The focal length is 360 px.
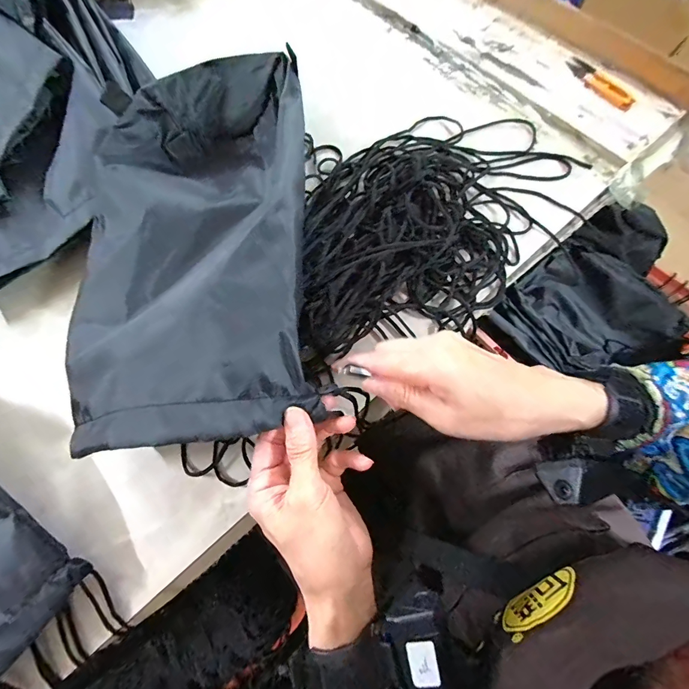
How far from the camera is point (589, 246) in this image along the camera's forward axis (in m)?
0.759

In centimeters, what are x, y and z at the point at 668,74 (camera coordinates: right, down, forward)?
(37.4, -31.1, 41.5)

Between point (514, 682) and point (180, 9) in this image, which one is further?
point (180, 9)

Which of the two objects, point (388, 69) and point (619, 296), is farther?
point (619, 296)

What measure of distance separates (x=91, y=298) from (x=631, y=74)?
65.9cm

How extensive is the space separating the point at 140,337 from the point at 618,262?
91.3 centimetres

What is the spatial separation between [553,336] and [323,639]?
79.0cm

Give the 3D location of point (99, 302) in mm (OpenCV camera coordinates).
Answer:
(-227, -39, 334)

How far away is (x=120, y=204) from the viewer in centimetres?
37.7

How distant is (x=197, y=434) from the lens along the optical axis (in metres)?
0.225

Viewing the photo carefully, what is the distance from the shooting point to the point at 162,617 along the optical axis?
0.663 meters

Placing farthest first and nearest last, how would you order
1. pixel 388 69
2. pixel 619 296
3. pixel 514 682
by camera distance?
pixel 619 296, pixel 388 69, pixel 514 682

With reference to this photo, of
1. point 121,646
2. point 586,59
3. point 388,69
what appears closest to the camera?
point 586,59

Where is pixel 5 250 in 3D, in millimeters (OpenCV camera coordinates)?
(-371, -103, 395)

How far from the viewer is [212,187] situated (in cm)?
38.0

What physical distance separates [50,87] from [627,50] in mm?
678

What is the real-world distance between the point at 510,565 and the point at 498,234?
1.147ft

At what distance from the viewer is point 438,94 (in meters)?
0.486

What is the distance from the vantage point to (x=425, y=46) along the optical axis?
1.625 feet

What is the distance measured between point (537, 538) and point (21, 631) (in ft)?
1.550

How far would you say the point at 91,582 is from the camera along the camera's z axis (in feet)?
1.027

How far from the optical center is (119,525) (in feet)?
1.104

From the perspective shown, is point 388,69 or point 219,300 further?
point 388,69
